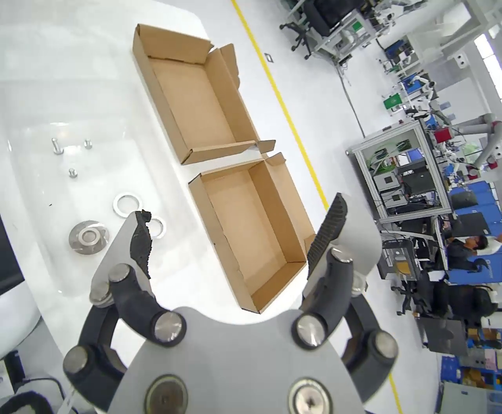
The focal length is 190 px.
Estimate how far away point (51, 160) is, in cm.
30.7
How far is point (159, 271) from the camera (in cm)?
36.4
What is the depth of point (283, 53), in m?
2.495
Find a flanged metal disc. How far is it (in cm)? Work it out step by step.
Pixel: (89, 236)
Opposite edges: (89, 220), (89, 254)
Size in the image = 254 − 220 = 34 px
Real size ≈ 5.7 cm
Depth = focal length × real size / size in the image = 190 × 5.7 / 34 = 31.9 cm
